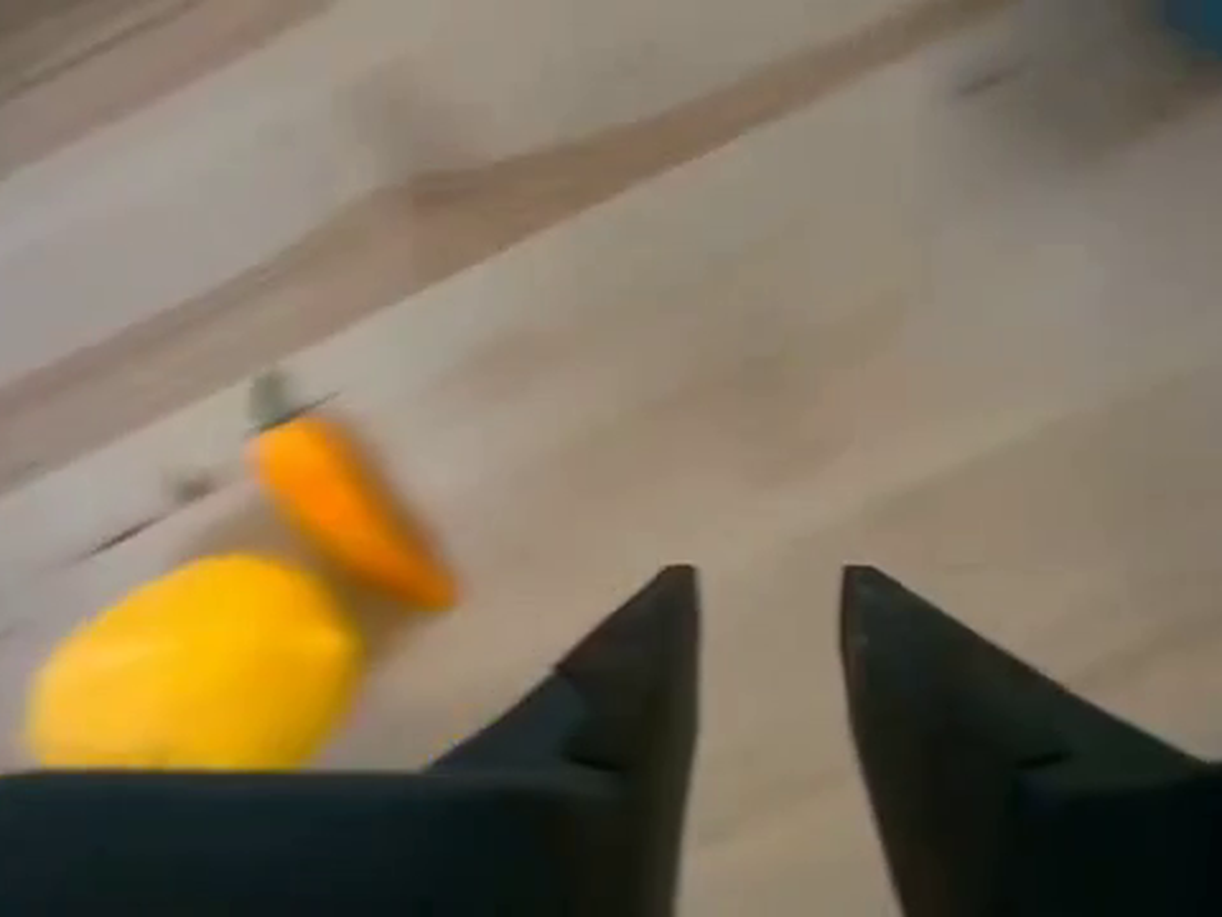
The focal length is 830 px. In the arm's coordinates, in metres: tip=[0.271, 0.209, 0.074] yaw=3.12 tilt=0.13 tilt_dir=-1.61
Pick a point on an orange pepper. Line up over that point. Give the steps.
Orange pepper: at (322, 485)
Going straight down, the gripper lands at: (747, 465)
Offset right in the image ≈ -0.095 m
Offset up in the image ≈ -0.001 m
Image right, in the arm's axes = (cos(yaw), sin(yaw)) = (cos(3.12), sin(3.12)) = (-1.000, 0.022)
Image up, in the arm's axes = (-sin(yaw), cos(yaw)) = (-0.022, -1.000)
Move = offset right × image right + offset up × image up = -0.095 × (-1.000, 0.022) + (-0.001) × (-0.022, -1.000) = (0.095, -0.001) m
Goal = tip + move = (0.271, 0.209) + (0.095, -0.001) = (0.366, 0.208) m
Distance to move = √(0.095² + (-0.001)²) = 0.095 m
Lined up to begin with (within 0.02 m)? 0.095 ≥ 0.02, so no
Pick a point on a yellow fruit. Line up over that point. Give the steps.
Yellow fruit: at (202, 683)
Going straight down, the gripper lands at: (747, 465)
Offset right in the image ≈ -0.110 m
Offset up in the image ≈ -0.034 m
Image right, in the arm's axes = (cos(yaw), sin(yaw)) = (cos(3.12), sin(3.12)) = (-1.000, 0.022)
Image up, in the arm's axes = (-sin(yaw), cos(yaw)) = (-0.022, -1.000)
Move = offset right × image right + offset up × image up = -0.110 × (-1.000, 0.022) + (-0.034) × (-0.022, -1.000) = (0.111, 0.032) m
Goal = tip + move = (0.271, 0.209) + (0.111, 0.032) = (0.382, 0.241) m
Distance to move = √(0.111² + 0.032²) = 0.116 m
Lined up to begin with (within 0.02 m)? 0.116 ≥ 0.02, so no
